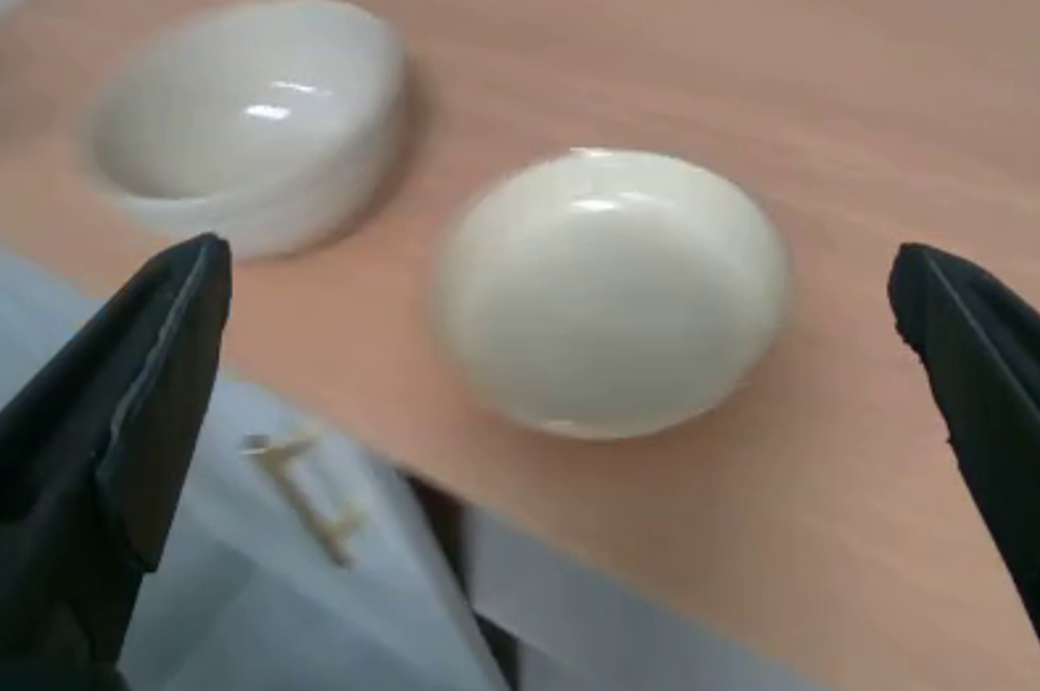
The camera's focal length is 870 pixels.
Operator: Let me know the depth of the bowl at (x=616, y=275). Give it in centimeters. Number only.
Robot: 34.5
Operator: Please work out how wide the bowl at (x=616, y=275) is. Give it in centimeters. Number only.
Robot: 13.3
